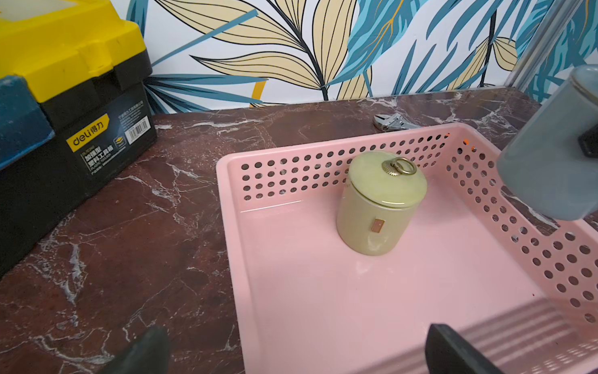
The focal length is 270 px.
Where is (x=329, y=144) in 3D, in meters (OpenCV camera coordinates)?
(0.036, -0.046, 0.318)

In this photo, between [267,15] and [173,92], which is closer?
[267,15]

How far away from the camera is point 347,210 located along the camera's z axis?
29.6 centimetres

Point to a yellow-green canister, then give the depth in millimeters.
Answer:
(376, 210), 265 millimeters

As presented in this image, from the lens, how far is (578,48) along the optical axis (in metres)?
0.600

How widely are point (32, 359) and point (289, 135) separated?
38.4cm

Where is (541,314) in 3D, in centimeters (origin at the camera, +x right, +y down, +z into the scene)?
(25.7, 12.6, 29.0)

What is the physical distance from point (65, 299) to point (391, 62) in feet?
2.091

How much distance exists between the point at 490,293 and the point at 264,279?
0.247 m

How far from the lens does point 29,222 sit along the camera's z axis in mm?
273

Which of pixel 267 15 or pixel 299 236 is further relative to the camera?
pixel 267 15

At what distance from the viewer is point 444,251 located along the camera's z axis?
1.089 feet

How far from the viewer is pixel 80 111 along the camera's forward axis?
0.907ft

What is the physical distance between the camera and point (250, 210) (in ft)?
1.122

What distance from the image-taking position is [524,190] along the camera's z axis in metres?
0.227

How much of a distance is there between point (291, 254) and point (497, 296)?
0.229m

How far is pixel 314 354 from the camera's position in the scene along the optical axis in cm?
24.6

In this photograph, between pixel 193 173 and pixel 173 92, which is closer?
pixel 193 173
